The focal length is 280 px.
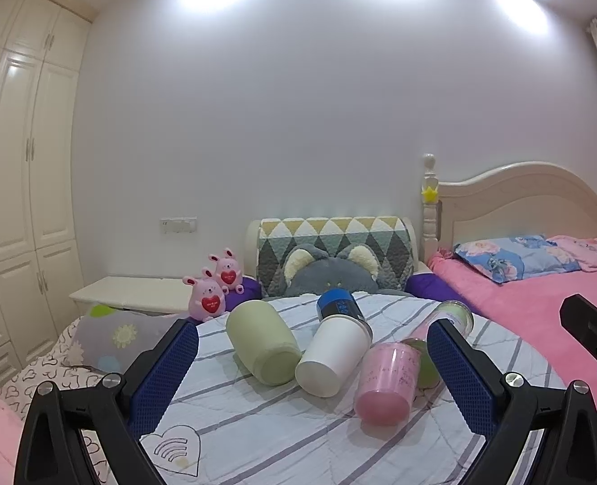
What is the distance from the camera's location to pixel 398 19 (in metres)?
1.043

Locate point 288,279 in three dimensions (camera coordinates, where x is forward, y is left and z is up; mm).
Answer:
(1048, 37, -140)

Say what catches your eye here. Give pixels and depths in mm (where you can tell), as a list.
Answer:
- glass bottle (450, 318)
- grey cushion (331, 273): 998 mm
- striped round table (299, 462): 181 mm
- green cup (265, 348): 286 mm
- pink cup (387, 388): 211 mm
- white paper cup (335, 361): 266 mm

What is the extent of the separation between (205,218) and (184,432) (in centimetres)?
125.3

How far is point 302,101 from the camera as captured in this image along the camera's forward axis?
1.198 meters

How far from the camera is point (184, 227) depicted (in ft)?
4.559

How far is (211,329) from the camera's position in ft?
1.411

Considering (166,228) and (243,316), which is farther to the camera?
(166,228)

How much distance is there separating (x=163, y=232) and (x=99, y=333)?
68.1 cm

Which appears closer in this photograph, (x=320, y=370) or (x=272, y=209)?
(x=320, y=370)

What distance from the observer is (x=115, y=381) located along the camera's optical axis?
0.064 meters

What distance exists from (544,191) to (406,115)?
3.150ft

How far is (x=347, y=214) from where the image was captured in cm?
129.4

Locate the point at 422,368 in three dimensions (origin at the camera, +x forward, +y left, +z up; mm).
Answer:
(250, -130, -134)

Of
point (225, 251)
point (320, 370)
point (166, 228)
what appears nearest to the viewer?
point (320, 370)

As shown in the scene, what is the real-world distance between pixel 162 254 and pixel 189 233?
22.8 centimetres

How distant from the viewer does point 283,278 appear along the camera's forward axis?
107.0cm

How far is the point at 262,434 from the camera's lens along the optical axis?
0.711 feet
